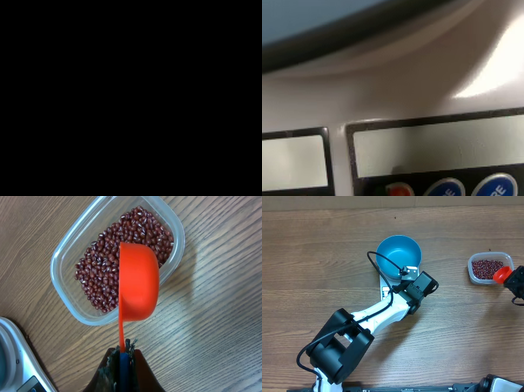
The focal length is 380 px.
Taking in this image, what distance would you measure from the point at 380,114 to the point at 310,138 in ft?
0.071

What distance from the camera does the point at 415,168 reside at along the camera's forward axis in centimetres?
11.0

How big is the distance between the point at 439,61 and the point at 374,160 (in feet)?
0.111

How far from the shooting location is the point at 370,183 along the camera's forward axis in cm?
11.0

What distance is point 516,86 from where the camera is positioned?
10.8 cm

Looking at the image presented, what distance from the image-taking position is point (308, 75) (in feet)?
0.365

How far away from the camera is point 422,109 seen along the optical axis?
0.359ft

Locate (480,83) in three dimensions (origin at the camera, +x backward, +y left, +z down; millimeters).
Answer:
(-109, -25, -4)

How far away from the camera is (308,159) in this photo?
0.111 m

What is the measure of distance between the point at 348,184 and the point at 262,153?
2.7 centimetres

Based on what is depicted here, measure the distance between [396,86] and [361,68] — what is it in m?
0.011

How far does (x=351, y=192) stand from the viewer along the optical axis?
0.363 feet

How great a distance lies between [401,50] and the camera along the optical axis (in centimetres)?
11.0

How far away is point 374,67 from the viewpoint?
0.110 m

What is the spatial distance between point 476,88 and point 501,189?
2.9 centimetres

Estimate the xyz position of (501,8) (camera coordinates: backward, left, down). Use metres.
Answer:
(-0.109, -0.031, -0.025)

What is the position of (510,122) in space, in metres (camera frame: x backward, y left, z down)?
(-0.108, -0.033, 0.007)
